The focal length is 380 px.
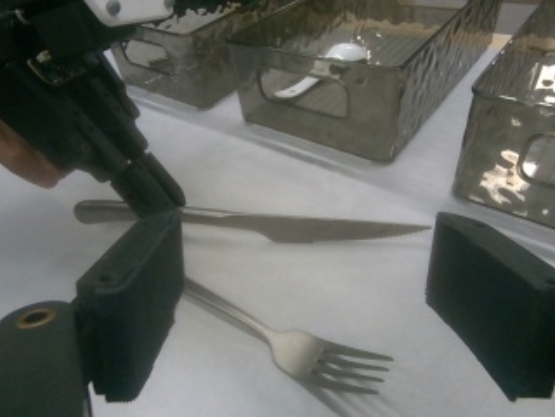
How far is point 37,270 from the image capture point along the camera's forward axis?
0.252 m

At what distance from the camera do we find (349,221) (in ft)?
0.828

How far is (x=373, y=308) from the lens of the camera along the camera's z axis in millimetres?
204

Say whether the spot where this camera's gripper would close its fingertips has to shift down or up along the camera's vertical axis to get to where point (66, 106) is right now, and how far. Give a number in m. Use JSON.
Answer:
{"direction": "up", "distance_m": 0.058}

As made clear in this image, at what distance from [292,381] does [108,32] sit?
18.6 centimetres

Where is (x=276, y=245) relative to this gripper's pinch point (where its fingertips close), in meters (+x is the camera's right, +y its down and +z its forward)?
(-0.008, 0.018, 0.131)

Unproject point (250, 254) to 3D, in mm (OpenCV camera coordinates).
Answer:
(-17, 29, 242)

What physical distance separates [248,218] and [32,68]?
0.150m

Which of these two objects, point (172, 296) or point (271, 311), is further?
point (271, 311)

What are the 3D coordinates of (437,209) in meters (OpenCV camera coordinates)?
(0.106, 0.001, 0.250)

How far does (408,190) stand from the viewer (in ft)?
0.874

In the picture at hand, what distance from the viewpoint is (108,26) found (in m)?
0.168

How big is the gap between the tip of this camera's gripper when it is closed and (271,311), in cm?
11.0

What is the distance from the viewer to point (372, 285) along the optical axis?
0.704 ft

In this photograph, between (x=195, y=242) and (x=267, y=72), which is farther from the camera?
(x=267, y=72)

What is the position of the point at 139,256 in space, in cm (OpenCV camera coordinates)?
(-2.7, 0.9, 7.4)

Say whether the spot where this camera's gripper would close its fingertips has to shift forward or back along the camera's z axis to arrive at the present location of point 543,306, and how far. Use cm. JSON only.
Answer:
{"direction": "back", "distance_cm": 4.6}

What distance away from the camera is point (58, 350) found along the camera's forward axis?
5.5 centimetres

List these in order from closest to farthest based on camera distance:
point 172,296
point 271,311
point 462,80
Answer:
1. point 172,296
2. point 271,311
3. point 462,80

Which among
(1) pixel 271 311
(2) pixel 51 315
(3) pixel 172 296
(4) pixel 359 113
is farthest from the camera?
(4) pixel 359 113

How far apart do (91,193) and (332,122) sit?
20.4 centimetres

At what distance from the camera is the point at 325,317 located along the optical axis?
20.4 cm

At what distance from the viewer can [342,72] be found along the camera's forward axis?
0.257 meters

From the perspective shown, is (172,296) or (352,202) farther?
(352,202)

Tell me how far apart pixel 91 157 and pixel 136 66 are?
0.260 metres

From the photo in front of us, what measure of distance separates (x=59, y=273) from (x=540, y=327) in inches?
10.41

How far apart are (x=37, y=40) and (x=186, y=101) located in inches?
8.74
